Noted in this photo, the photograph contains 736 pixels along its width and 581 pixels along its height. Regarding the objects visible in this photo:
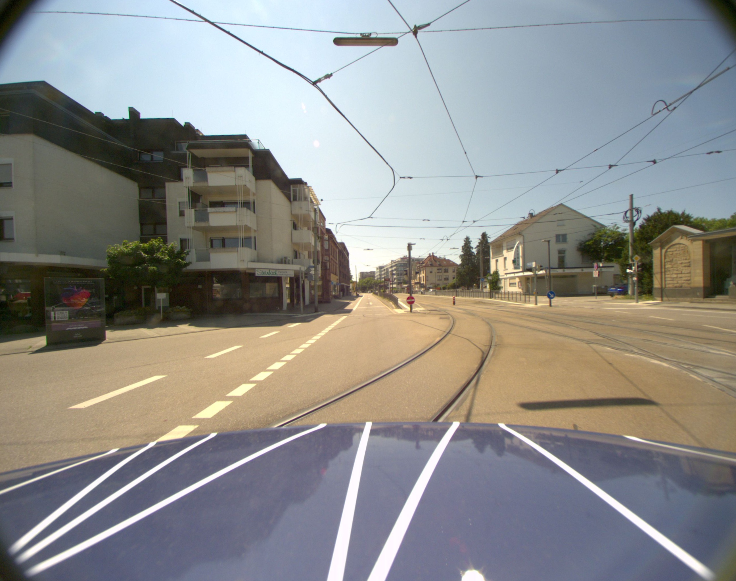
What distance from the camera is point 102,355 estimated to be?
314 inches

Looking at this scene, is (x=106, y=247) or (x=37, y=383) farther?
(x=106, y=247)

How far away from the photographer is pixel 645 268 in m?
21.3

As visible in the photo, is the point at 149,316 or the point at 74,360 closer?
the point at 74,360

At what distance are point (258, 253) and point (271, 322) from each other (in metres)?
6.61

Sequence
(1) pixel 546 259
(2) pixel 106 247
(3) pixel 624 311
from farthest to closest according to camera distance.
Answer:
(1) pixel 546 259, (2) pixel 106 247, (3) pixel 624 311

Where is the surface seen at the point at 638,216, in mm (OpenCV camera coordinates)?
(22899, -6550, 22011)

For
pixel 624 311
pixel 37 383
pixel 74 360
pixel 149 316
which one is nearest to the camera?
pixel 37 383

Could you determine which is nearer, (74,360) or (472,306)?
(74,360)

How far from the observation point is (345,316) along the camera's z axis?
17.8m

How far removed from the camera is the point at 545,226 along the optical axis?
40.1m

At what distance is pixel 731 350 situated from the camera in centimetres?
563

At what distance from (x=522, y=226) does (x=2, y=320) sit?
5438 centimetres

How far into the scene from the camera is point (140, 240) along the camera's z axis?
764 inches

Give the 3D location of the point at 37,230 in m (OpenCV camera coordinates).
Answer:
(-17.28, -3.25, 13.46)

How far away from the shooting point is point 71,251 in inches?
587

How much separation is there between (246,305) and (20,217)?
1174cm

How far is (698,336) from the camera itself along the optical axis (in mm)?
6959

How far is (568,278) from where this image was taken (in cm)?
3468

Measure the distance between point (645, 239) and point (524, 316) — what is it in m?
18.4

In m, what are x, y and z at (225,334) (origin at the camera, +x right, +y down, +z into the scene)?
(-6.34, 1.82, 11.34)

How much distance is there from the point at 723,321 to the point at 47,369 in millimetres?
20499

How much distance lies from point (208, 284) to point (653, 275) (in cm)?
3380
